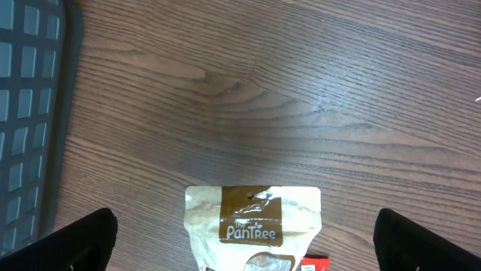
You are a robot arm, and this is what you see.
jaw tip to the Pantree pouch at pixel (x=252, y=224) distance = 0.188 metres.
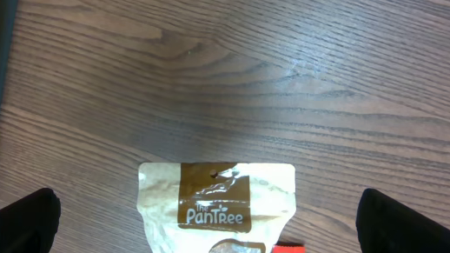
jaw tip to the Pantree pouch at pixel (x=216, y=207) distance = 0.188 metres.
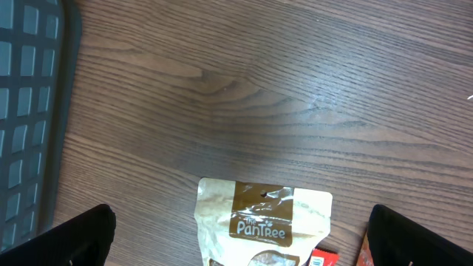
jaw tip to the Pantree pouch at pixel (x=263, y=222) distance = 0.190 metres.
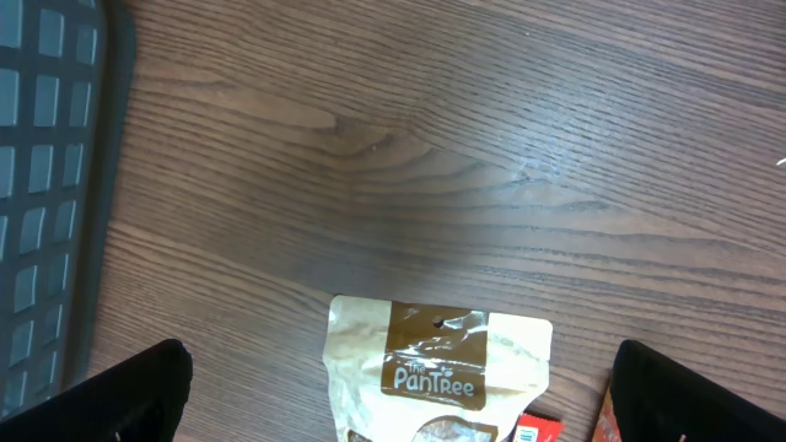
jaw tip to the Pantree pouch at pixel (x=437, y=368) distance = 0.190 metres.
